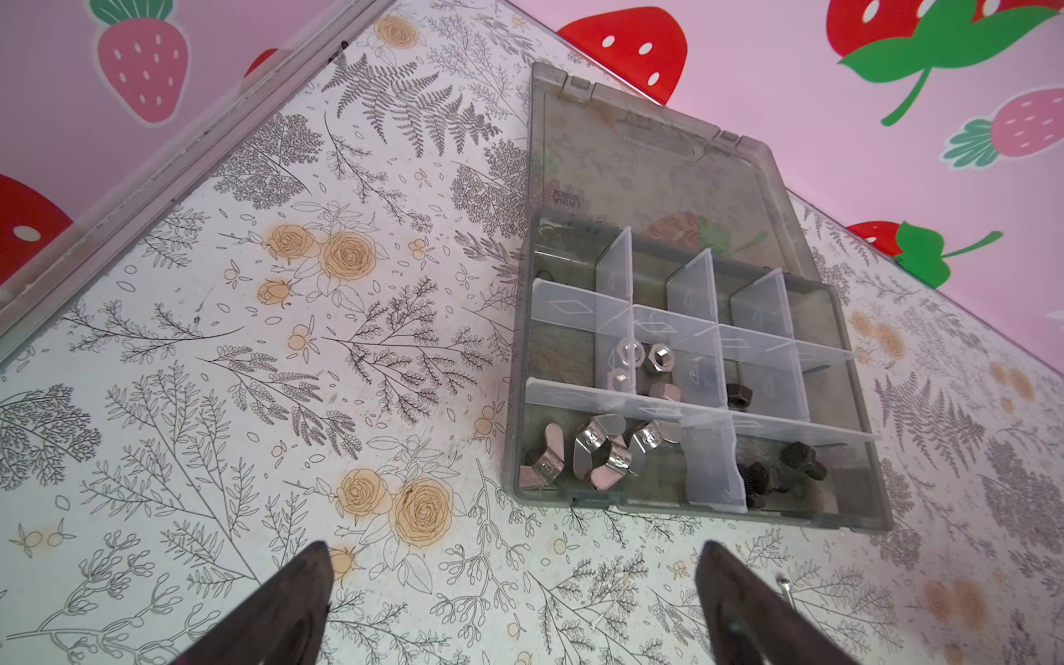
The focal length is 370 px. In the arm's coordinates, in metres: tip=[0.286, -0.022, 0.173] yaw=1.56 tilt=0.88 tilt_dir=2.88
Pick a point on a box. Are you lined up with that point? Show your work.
Box: at (511, 438)
Going straight down, the gripper lands at: (449, 523)
Error right in the image: about 0.031 m
Error up in the image: about 0.047 m
Image right, in the arm's axes = (cos(yaw), sin(yaw)) = (cos(1.56), sin(1.56)) = (0.011, 1.000)
Image up, in the arm's axes = (-sin(yaw), cos(yaw)) = (-1.000, 0.011)
Move = error right * image right + error up * image up = 0.031 * (0.011, 1.000) + 0.047 * (-1.000, 0.011) = (-0.047, 0.032) m
Target = tip + move = (0.286, -0.022) + (-0.047, 0.032) = (0.239, 0.010) m
Distance to move = sqrt((-0.047)^2 + 0.032^2) = 0.057 m
Lined up (within 0.02 m)? 0.057 >= 0.02, so no
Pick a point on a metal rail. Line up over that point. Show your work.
Metal rail: at (191, 169)
Going straight down, the gripper lands at: (449, 523)
Error right in the image: about -0.201 m
Error up in the image: about 0.226 m
Image right, in the arm's axes = (cos(yaw), sin(yaw)) = (cos(1.56), sin(1.56)) = (0.011, 1.000)
Image up, in the arm's axes = (-sin(yaw), cos(yaw)) = (-1.000, 0.011)
Move = error right * image right + error up * image up = -0.201 * (0.011, 1.000) + 0.226 * (-1.000, 0.011) = (-0.228, -0.199) m
Target = tip + move = (0.286, -0.022) + (-0.228, -0.199) = (0.058, -0.221) m
Distance to move = sqrt((-0.228)^2 + (-0.199)^2) = 0.303 m
Lined up before moving (within 0.02 m)? 0.303 >= 0.02, so no
